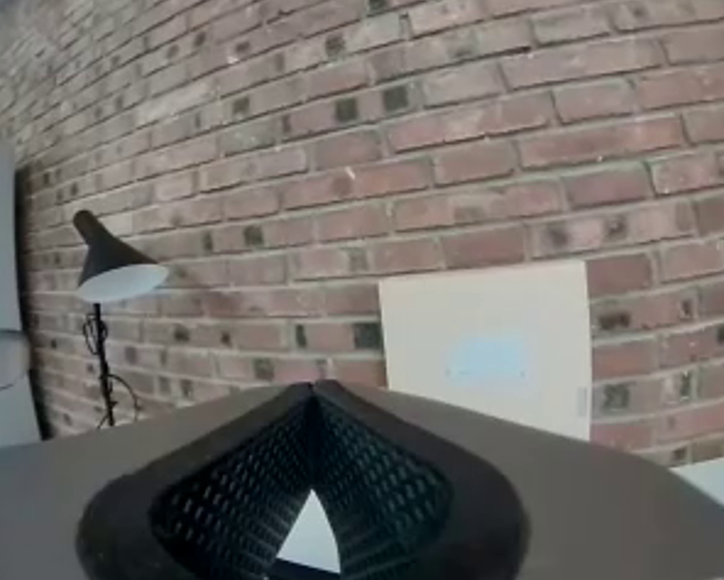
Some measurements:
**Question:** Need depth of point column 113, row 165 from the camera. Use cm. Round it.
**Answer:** 68 centimeters.

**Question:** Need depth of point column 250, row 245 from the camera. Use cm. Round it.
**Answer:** 61 centimeters.

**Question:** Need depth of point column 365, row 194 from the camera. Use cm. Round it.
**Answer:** 53 centimeters.

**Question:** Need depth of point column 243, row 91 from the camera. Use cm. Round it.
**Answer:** 56 centimeters.

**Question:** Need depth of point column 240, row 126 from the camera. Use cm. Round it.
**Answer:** 57 centimeters.

